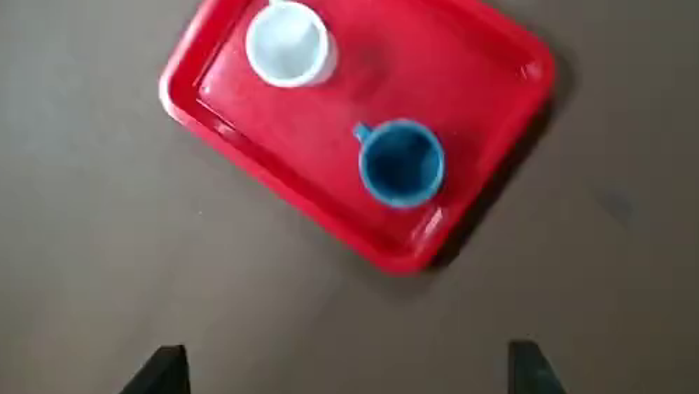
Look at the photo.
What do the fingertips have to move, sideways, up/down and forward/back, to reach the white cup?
0.082 metres left, then 0.114 metres up, then 0.368 metres forward.
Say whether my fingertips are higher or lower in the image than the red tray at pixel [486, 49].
Lower.
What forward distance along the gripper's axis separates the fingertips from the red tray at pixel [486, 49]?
0.395 metres.
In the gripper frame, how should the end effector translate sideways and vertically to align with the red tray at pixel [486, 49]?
0.109 metres right, then 0.115 metres up.
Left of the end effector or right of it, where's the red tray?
Right.
